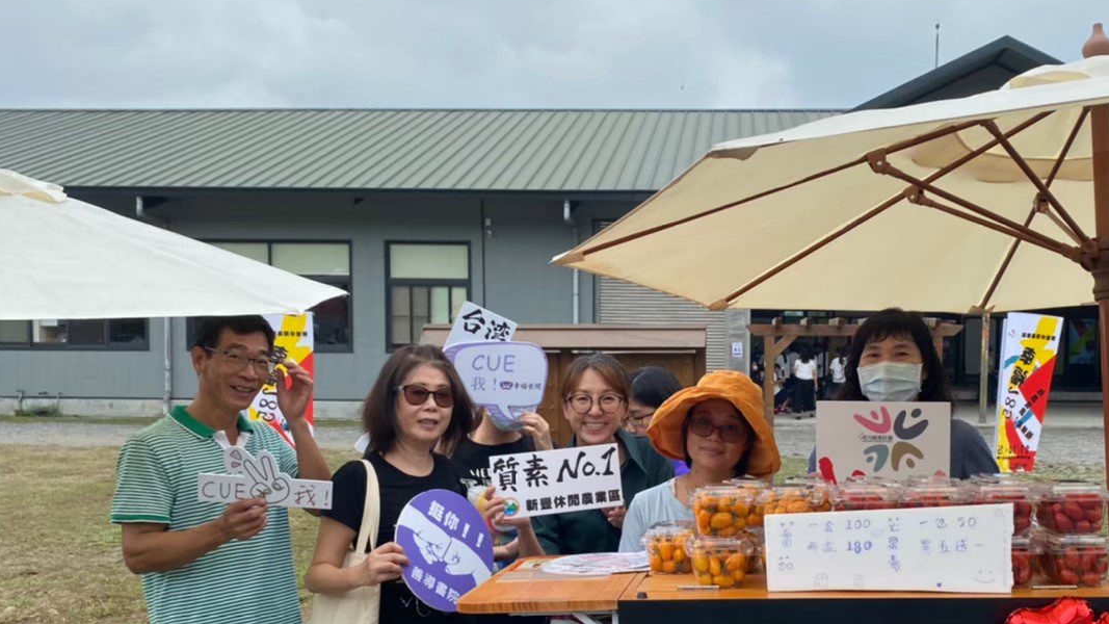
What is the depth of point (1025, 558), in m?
2.221
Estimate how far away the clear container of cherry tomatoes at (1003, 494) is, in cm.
226.4
